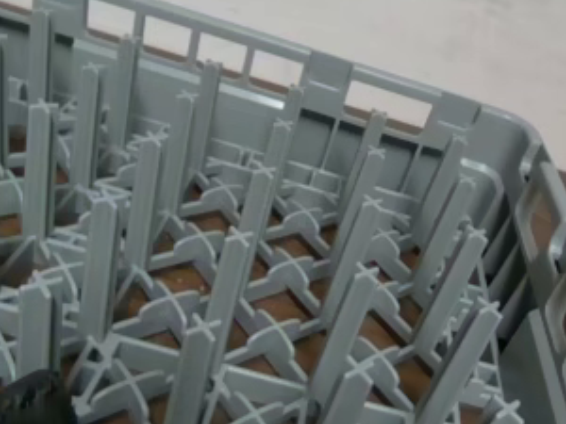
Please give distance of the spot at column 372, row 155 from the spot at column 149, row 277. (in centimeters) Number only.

15.7

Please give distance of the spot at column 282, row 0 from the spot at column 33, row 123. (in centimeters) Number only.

32.9

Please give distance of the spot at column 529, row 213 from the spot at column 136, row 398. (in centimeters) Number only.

25.7

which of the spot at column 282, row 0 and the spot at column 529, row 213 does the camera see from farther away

spot at column 282, row 0

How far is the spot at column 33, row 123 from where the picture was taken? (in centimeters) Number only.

30.3

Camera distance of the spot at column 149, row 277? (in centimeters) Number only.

34.0

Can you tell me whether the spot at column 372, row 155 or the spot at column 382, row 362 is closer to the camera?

spot at column 382, row 362

